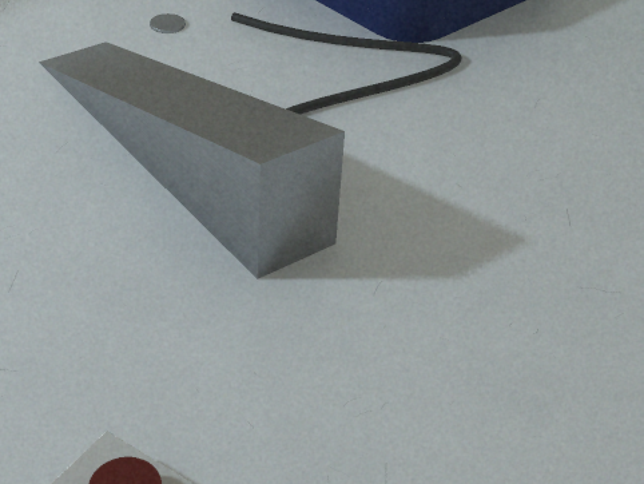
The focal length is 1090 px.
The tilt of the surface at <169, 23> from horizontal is 1°.
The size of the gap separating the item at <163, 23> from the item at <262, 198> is 2.8 cm.
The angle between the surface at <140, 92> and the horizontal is 16°.
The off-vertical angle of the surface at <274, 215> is 0°.
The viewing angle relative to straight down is 50°.
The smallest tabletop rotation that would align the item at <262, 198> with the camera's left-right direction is 53°.
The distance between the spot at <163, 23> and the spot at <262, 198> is 22.2 cm.
